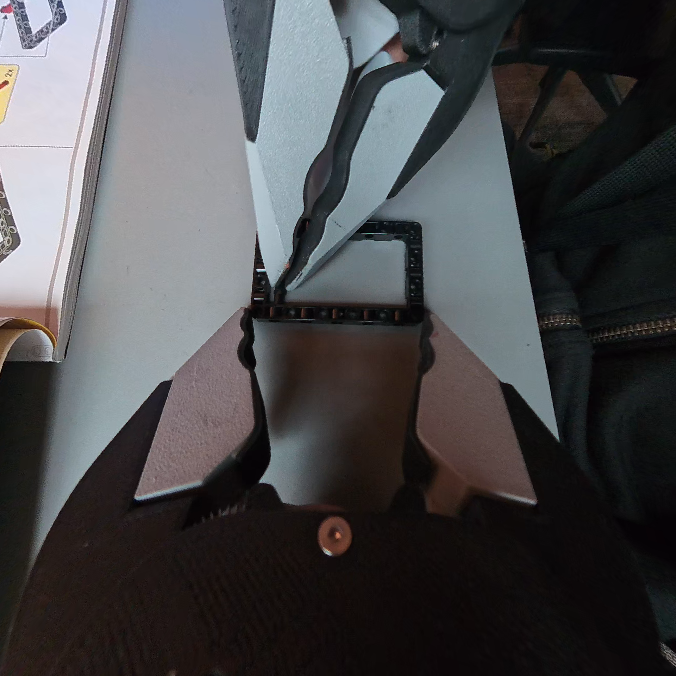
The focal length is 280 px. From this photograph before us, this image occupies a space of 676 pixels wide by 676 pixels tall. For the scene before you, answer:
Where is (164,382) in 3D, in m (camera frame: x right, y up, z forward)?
(-0.054, -0.014, 0.088)

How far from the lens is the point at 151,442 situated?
70 millimetres

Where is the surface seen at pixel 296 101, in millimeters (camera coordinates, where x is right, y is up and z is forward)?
(-13, 77, 92)

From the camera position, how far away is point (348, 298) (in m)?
0.153

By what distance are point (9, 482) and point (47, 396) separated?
0.041m

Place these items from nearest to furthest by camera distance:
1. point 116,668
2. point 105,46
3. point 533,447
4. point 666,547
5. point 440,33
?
1. point 116,668
2. point 533,447
3. point 440,33
4. point 666,547
5. point 105,46

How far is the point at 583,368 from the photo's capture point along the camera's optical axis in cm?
14.0

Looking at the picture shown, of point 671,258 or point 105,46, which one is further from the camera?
point 105,46

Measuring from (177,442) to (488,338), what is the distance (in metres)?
0.146

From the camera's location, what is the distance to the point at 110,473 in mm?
63

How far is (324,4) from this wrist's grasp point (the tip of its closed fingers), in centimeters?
10.7

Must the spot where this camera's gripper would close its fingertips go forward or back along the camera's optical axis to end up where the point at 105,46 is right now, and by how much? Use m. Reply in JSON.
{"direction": "forward", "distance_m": 0.019}

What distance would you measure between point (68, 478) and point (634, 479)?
270mm

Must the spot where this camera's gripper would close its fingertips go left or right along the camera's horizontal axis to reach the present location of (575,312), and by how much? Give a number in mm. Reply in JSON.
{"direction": "right", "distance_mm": 121}

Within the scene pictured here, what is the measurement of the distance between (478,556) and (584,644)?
15 millimetres

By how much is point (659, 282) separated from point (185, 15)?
31.4 cm

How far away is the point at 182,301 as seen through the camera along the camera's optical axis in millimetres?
151

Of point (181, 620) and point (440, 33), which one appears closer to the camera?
point (181, 620)

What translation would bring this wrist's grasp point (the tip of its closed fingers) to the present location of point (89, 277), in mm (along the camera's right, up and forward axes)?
(-134, 17, 1)

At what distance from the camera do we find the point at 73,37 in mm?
173

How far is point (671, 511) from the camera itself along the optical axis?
0.424 ft

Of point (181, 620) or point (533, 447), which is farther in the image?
point (533, 447)

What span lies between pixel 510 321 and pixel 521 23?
28.3 cm

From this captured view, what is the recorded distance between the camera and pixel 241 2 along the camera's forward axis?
0.075 metres

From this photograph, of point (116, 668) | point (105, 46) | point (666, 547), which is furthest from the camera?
point (105, 46)

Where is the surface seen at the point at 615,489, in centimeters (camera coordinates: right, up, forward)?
(13.6, -7.4, 13.9)

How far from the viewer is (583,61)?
0.794 ft
